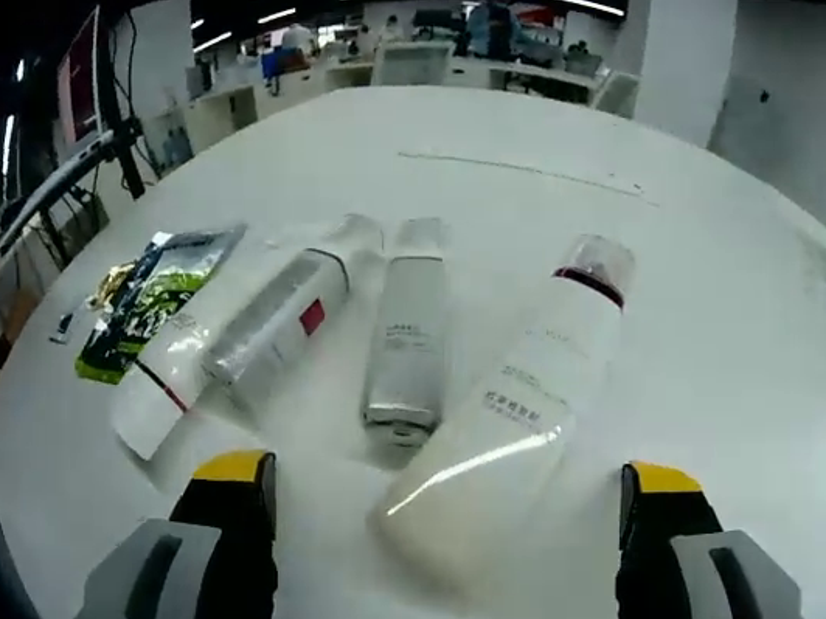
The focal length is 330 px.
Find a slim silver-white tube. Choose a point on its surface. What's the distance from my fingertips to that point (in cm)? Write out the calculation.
Where the fingertips would meet: at (464, 447), depth ≈ 12.8 cm
Slim silver-white tube: at (406, 325), depth ≈ 13.1 cm
Ahead = object depth - fingertip depth = 13.1 - 12.8 = 0.3 cm
Right of the fingertips ≈ -2.4 cm
Down from the fingertips ≈ -5.1 cm
Total distance = √(ahead² + right² + down²) = √(0.3² + (-2.4)² + (-5.1)²) = 5.6 cm
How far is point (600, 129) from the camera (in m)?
0.500
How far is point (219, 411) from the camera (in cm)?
12.9
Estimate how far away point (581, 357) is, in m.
0.109
